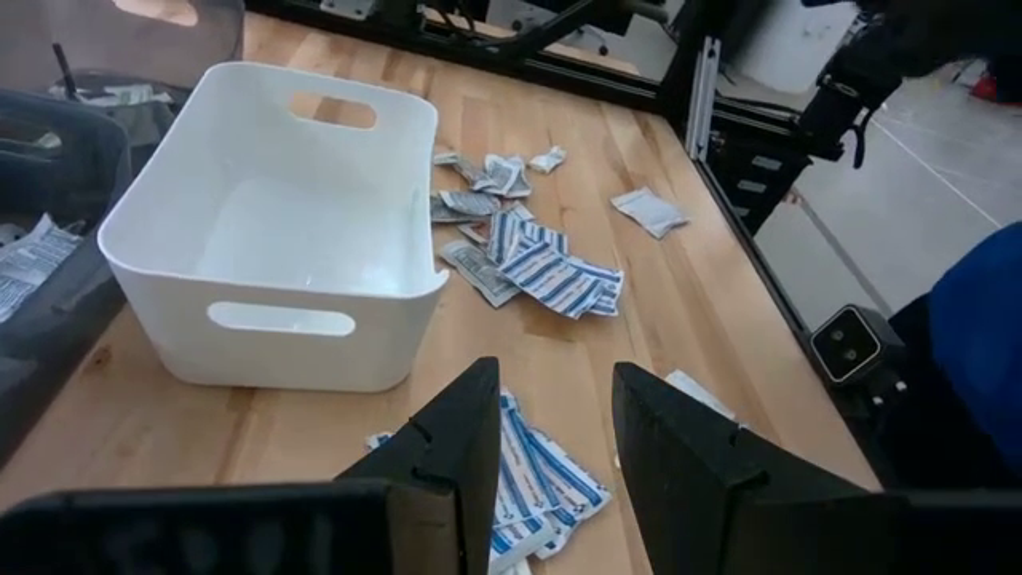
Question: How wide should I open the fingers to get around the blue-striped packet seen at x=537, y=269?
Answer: The span of the blue-striped packet seen at x=537, y=269 from edge to edge is 6.5 cm.

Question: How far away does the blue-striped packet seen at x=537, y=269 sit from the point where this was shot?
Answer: From where the picture was taken, the blue-striped packet seen at x=537, y=269 is about 36.5 cm away.

